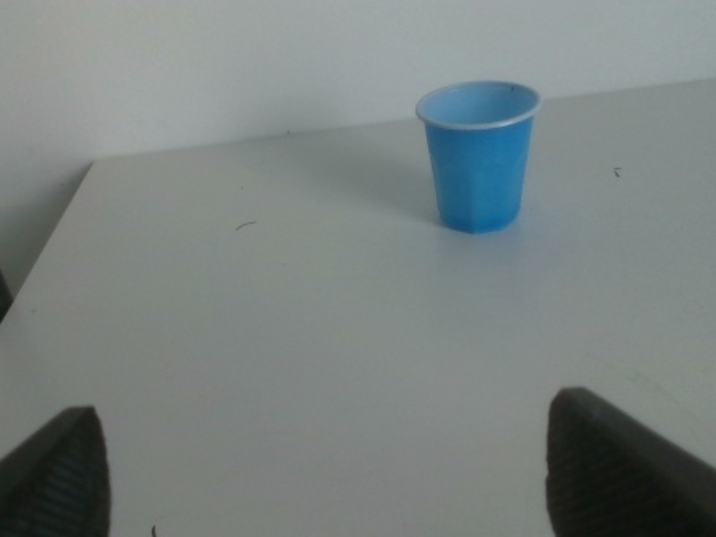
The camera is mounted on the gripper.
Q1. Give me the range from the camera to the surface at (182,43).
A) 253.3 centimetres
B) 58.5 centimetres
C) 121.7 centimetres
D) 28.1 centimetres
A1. B

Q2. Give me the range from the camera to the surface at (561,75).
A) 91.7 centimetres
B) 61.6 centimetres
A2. B

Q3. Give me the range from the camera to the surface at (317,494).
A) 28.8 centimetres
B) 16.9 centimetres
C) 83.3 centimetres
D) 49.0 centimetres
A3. A

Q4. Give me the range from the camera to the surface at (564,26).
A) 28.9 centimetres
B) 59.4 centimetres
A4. B

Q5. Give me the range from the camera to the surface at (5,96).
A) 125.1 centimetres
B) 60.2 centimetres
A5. B

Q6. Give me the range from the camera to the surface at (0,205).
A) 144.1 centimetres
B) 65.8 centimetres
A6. B

